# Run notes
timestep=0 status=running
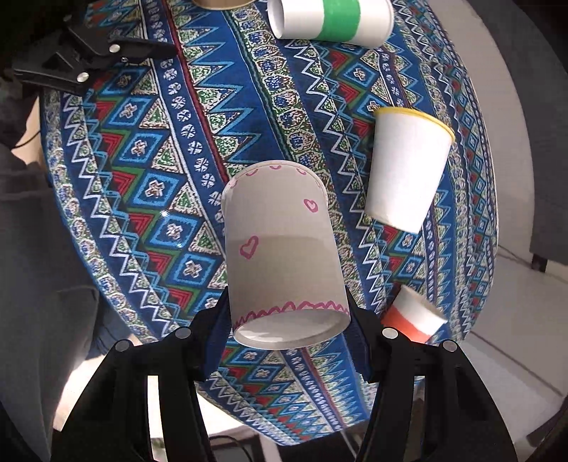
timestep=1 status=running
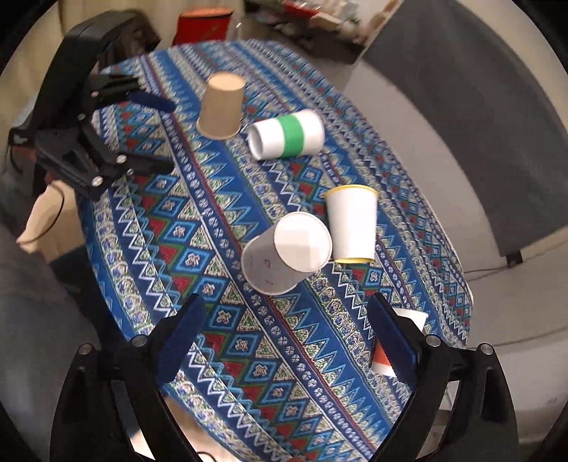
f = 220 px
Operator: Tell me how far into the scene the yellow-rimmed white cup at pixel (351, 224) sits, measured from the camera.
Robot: ~0.256 metres
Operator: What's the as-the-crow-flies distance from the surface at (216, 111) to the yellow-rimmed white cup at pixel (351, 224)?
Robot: ~0.230 metres
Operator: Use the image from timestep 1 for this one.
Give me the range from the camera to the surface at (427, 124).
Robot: ~0.692 metres
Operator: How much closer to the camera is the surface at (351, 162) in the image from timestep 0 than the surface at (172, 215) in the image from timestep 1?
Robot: 0.057 metres
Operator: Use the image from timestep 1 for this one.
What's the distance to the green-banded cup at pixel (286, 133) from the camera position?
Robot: ~0.266 metres
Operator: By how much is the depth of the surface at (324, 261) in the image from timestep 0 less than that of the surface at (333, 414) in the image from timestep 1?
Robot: 0.124 metres
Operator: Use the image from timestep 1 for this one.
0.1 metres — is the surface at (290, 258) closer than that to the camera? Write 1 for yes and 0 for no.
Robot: 0
